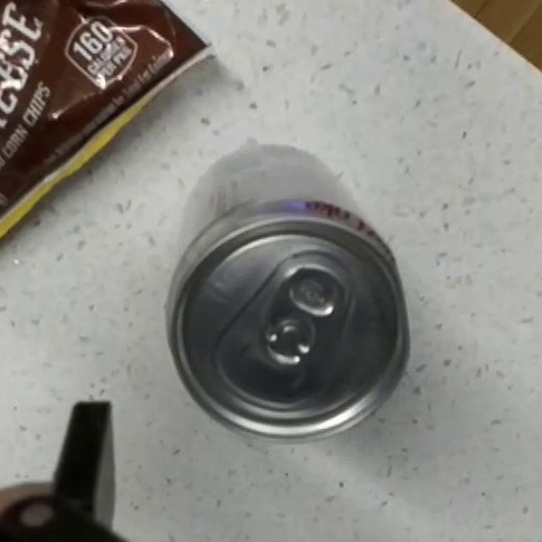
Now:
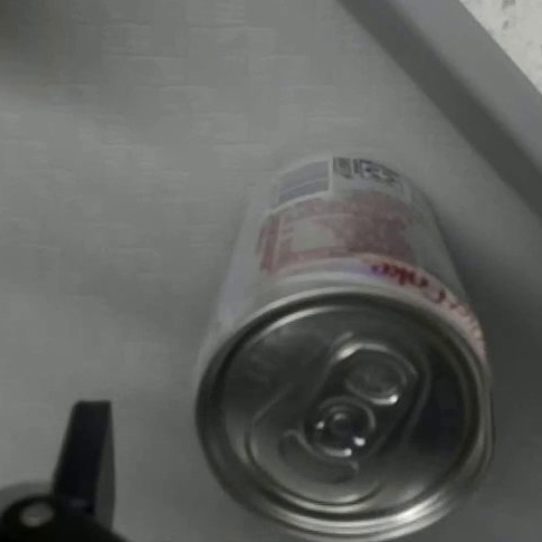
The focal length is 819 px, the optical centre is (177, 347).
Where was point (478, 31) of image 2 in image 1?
out of view
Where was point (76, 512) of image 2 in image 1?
on the gripper
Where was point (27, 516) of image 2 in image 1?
on the gripper
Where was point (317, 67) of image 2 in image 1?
out of view
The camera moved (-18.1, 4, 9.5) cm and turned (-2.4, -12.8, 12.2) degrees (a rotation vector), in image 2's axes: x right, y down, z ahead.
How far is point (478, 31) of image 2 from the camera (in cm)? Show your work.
Same point in image 1: out of view, so can't triangulate
Depth by eye ≈ 20.3 cm
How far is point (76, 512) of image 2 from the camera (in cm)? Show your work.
Same point in image 1: it moves with the camera, so can't triangulate
Depth by eye ≈ 11.7 cm
